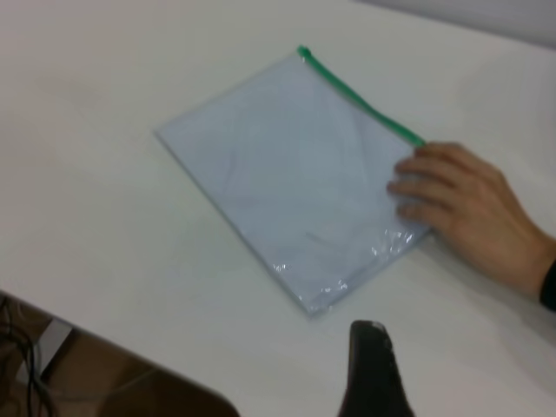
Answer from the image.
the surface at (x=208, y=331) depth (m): 0.52
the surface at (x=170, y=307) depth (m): 0.53
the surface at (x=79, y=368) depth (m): 1.32
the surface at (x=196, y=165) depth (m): 0.62
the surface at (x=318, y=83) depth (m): 0.67
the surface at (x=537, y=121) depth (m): 0.62
